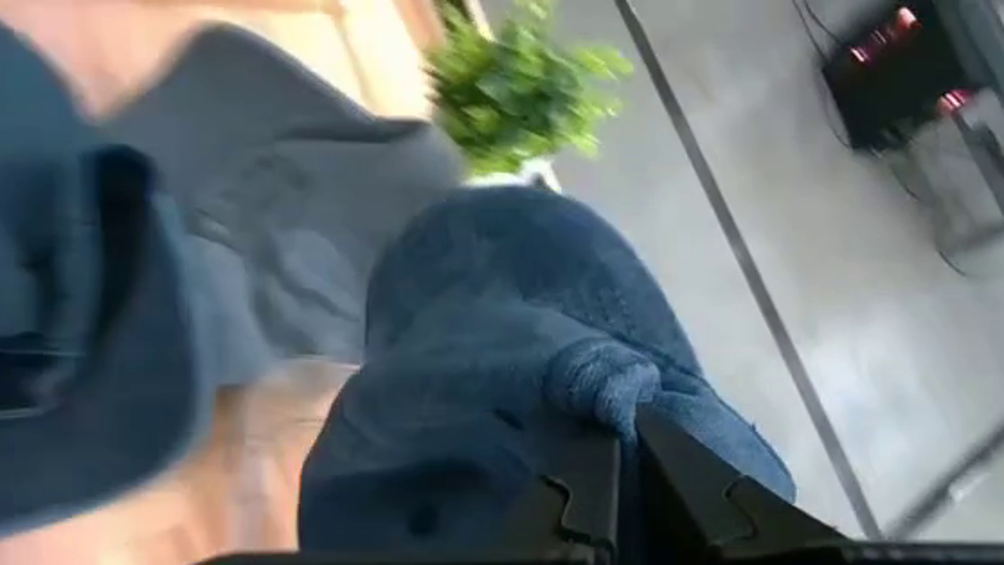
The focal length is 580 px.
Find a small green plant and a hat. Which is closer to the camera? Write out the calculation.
Small green plant: at (522, 105), depth ≈ 34.8 cm
Hat: at (96, 385), depth ≈ 28.8 cm
Comparison: 28.8 < 34.8
Answer: hat
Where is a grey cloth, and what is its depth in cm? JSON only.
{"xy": [303, 179], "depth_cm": 37.5}
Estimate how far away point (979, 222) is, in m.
2.803
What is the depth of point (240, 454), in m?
0.333
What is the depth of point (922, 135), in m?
2.612
